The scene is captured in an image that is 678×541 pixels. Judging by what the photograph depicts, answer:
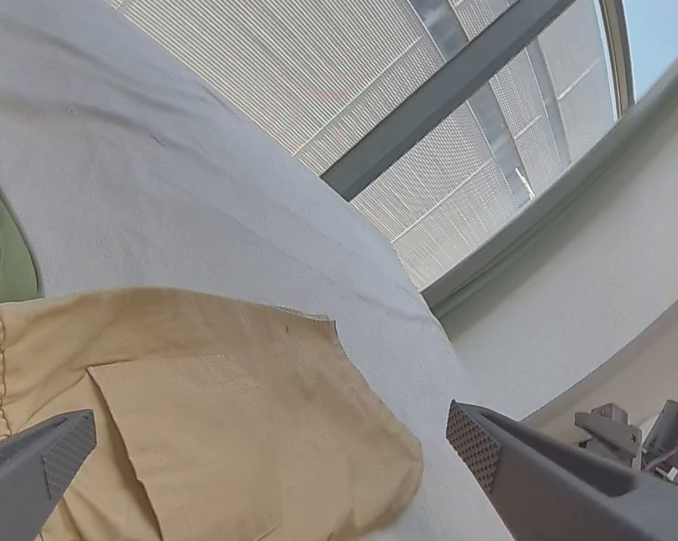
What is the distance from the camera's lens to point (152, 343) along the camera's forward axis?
0.213 metres

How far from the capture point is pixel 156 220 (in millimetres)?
347

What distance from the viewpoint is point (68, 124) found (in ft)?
0.980

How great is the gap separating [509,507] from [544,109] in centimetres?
204.3

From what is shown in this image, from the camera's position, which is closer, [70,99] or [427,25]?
[70,99]

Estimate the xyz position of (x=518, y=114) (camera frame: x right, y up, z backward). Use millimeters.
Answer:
(860, 697, -1619)

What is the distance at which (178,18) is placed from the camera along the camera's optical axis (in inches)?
34.59

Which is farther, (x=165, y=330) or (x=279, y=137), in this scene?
(x=279, y=137)

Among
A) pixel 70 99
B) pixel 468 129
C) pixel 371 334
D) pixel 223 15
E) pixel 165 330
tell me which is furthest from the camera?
pixel 468 129

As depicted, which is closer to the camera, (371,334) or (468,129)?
(371,334)

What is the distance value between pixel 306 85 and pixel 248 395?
1198 mm

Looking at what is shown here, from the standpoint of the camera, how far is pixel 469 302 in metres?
2.184

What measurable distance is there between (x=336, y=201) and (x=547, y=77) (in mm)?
1209

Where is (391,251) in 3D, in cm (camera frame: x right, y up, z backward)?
(22.2, 7.9, -160.2)

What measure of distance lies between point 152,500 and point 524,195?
2243mm

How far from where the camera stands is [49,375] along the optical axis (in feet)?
0.443

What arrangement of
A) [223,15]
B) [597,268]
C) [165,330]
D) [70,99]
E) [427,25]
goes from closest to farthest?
1. [165,330]
2. [70,99]
3. [223,15]
4. [427,25]
5. [597,268]

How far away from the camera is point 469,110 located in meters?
1.500

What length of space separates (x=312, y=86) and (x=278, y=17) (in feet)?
0.905

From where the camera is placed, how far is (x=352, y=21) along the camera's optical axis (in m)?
1.107

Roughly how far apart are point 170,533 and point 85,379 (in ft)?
0.280

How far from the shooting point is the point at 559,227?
1994 mm

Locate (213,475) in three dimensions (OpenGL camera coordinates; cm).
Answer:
(-6.3, -11.2, -18.3)
